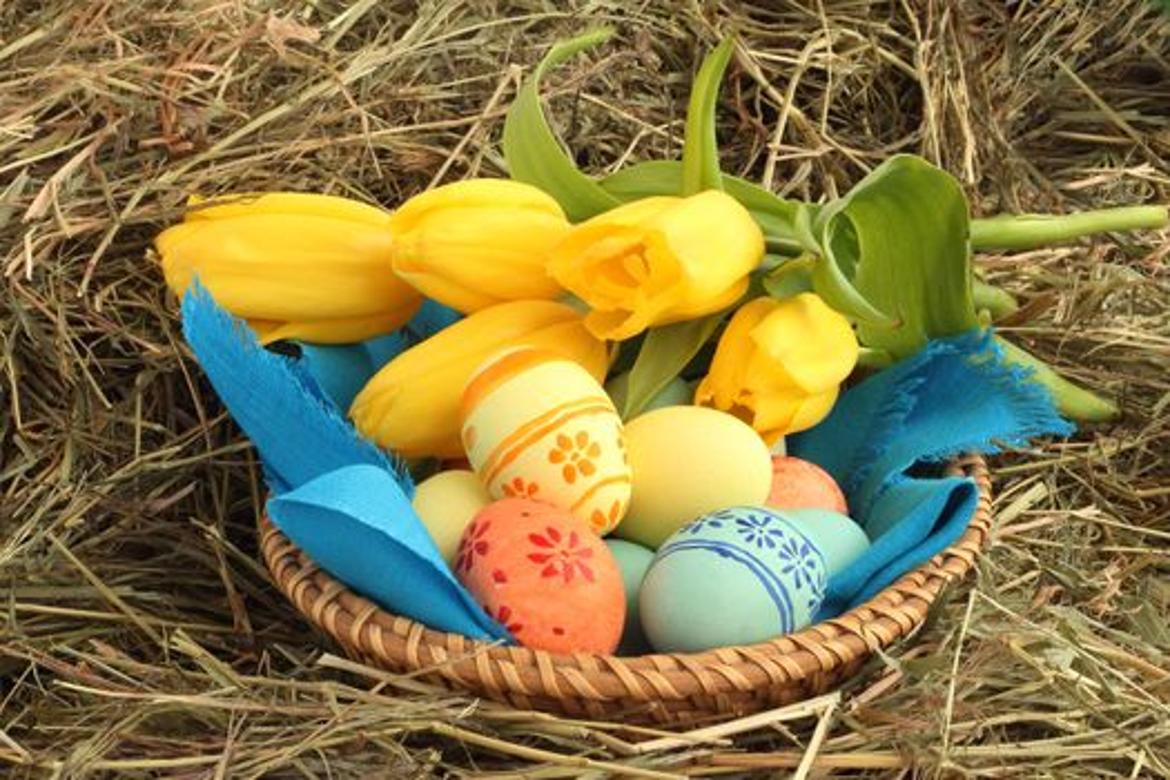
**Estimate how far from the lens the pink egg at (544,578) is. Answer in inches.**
33.7

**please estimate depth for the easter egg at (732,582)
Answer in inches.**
33.8

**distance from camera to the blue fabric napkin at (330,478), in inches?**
33.5

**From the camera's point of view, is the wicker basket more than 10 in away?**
yes

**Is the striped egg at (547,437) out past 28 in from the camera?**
yes

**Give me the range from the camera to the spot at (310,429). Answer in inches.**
35.9

